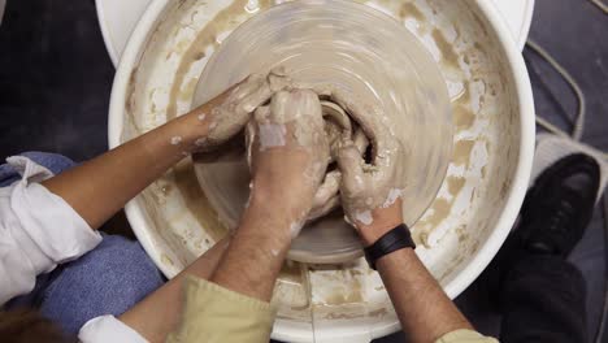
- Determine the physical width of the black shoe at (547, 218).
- 0.12 meters
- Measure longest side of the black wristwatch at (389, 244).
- 0.06 meters
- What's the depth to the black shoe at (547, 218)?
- 1.68 meters
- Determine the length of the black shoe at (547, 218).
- 0.30 meters
